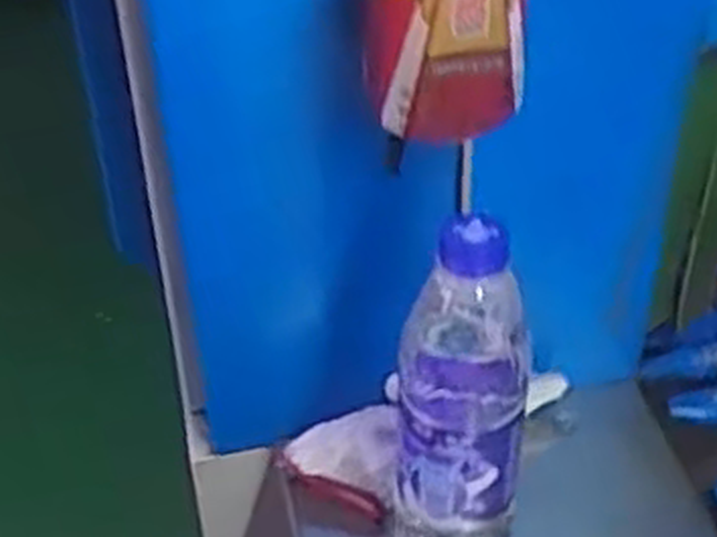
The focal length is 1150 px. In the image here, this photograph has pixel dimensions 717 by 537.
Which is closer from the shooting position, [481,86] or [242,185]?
[481,86]

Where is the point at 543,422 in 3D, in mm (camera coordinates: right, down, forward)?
(116, 97, 724)

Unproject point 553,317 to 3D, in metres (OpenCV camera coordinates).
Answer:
(0.133, 0.033, 0.784)

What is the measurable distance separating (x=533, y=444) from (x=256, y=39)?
31.8 cm

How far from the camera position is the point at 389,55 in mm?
487

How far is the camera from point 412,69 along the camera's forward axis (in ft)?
1.597

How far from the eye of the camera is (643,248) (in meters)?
0.735

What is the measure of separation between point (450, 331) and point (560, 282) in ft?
0.803

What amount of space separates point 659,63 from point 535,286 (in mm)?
191

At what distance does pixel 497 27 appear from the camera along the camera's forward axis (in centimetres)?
47.5

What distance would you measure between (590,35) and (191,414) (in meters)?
0.347

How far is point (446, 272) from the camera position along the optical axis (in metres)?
0.513

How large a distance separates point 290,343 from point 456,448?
0.209m

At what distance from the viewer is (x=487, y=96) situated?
502mm

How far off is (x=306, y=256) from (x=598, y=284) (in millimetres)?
202

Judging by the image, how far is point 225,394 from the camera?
751 mm

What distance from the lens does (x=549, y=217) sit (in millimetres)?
743

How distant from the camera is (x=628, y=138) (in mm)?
687

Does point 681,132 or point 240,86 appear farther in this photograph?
point 681,132

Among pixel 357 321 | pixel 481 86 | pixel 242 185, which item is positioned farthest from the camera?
pixel 357 321

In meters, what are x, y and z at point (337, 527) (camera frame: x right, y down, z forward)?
(-0.013, 0.153, 0.686)

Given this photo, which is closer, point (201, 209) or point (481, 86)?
point (481, 86)

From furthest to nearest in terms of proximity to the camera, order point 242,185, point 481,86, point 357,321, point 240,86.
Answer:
1. point 357,321
2. point 242,185
3. point 240,86
4. point 481,86
